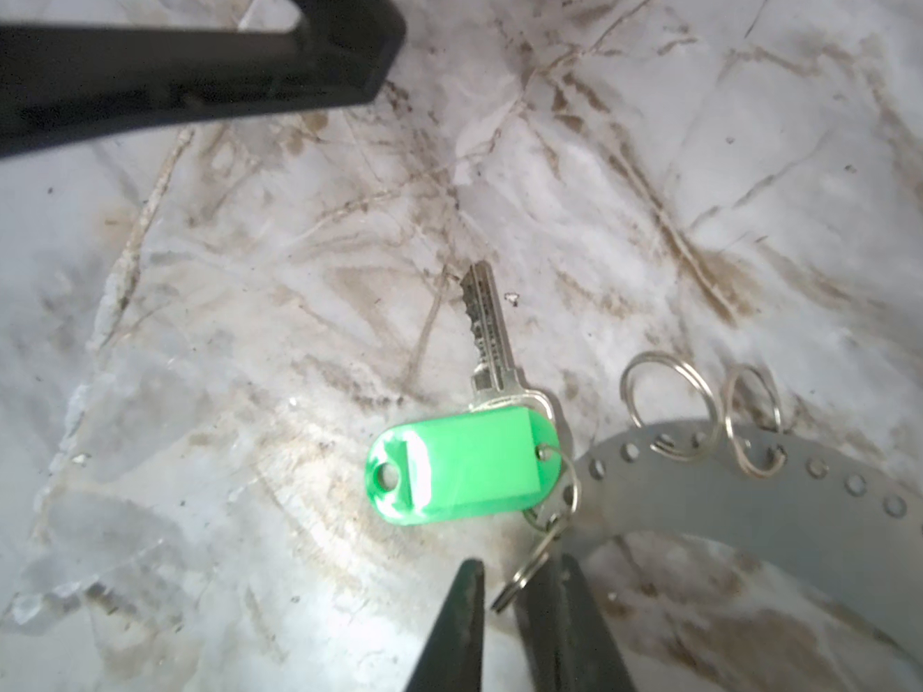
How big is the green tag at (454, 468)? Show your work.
Actual size: about 4.7 cm
Opposite edges: (366, 484), (558, 450)
Size in pixels = sqrt((558 - 366)^2 + (484 - 450)^2) = 195 px
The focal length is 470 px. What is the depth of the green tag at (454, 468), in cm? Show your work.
Distance = focal length * actual size / size in pixels = 470 * 4.7 / 195 = 11.3 cm
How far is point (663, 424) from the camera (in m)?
0.111
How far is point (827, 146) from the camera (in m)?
0.119
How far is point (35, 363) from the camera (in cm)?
13.9
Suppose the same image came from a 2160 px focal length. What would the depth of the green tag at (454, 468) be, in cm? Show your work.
Distance = focal length * actual size / size in pixels = 2160 * 4.7 / 195 = 52.1 cm
